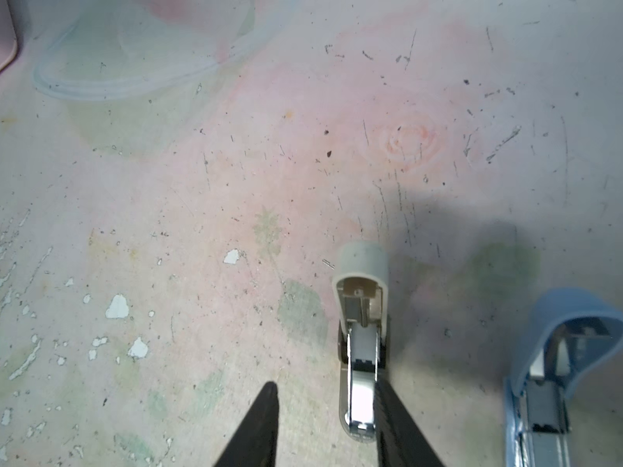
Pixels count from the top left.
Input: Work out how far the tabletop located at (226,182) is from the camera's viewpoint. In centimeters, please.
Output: 20.2 cm
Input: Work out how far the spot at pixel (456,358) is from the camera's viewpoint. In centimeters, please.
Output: 14.3 cm
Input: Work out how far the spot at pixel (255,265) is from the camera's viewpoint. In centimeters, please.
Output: 18.4 cm
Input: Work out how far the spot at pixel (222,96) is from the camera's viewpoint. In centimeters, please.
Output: 21.8 cm
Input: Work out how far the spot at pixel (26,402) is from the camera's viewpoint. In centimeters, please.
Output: 21.3 cm
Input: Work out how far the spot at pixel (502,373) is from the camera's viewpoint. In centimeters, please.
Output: 13.6 cm
